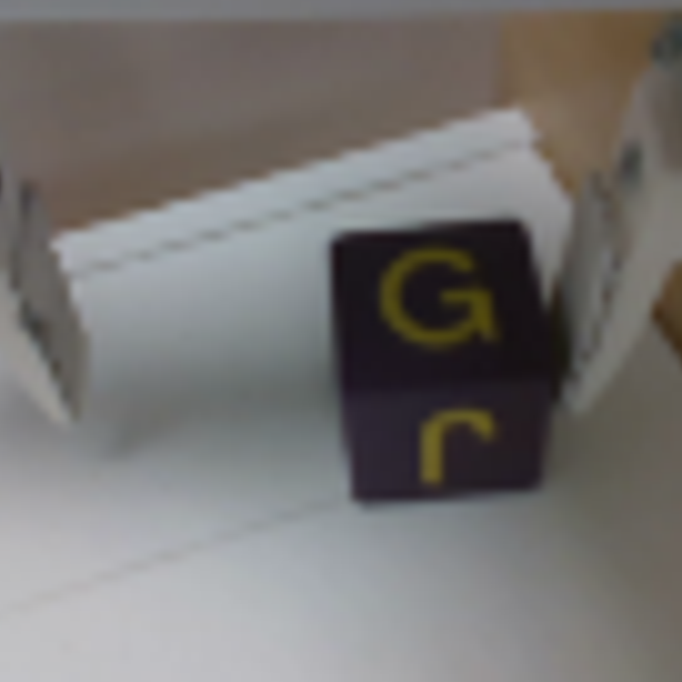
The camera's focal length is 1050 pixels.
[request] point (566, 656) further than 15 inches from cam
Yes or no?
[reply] No
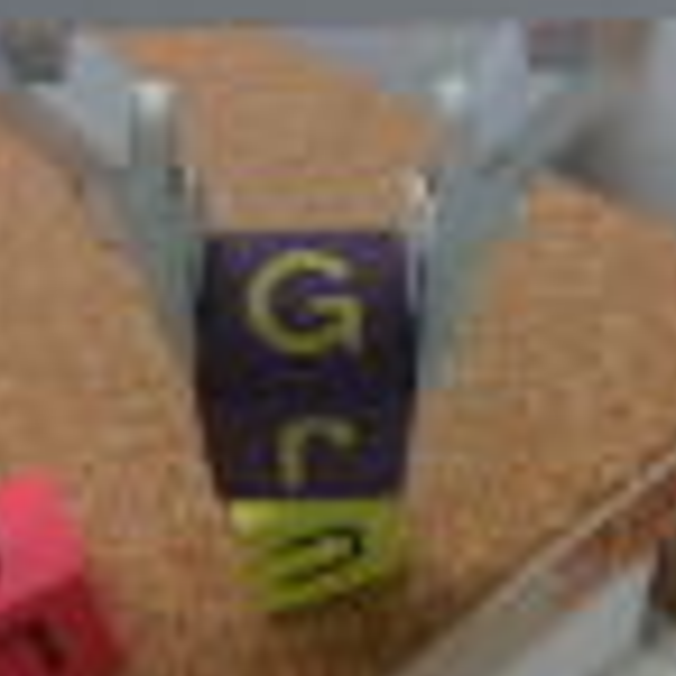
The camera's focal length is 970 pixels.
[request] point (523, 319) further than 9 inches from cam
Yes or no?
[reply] Yes
